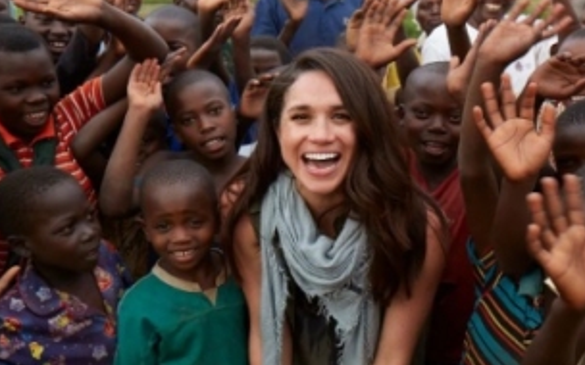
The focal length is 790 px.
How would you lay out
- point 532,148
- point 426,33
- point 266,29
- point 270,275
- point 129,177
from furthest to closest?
1. point 426,33
2. point 266,29
3. point 129,177
4. point 270,275
5. point 532,148

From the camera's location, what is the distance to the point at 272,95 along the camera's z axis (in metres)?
2.57

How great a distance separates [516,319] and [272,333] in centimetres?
75

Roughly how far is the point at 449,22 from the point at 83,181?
1.71 metres

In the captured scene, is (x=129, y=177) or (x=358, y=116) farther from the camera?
(x=129, y=177)

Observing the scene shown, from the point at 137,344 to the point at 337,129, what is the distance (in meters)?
0.97

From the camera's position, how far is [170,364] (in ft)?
8.67

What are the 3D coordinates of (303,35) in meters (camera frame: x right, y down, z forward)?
(0.07, -1.01, 5.43)

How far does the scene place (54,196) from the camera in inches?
107

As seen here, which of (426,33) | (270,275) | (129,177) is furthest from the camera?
(426,33)

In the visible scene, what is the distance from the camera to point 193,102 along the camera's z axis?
3412 mm

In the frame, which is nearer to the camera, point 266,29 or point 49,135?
point 49,135

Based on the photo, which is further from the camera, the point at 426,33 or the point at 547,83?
the point at 426,33

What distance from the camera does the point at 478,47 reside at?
2524 millimetres

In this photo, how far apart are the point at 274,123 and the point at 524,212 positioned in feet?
2.77

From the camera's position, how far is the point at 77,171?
3219 millimetres

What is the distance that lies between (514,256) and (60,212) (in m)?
1.50

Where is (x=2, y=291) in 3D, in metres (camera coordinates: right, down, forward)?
(-0.98, 0.37, 2.61)

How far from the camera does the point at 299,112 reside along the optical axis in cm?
244

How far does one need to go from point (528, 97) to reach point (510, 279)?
55 centimetres

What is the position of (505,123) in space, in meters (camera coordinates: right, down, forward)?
(0.57, -0.16, 2.17)

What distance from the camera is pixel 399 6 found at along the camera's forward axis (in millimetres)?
3768

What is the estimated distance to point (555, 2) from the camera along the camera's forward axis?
4729 millimetres
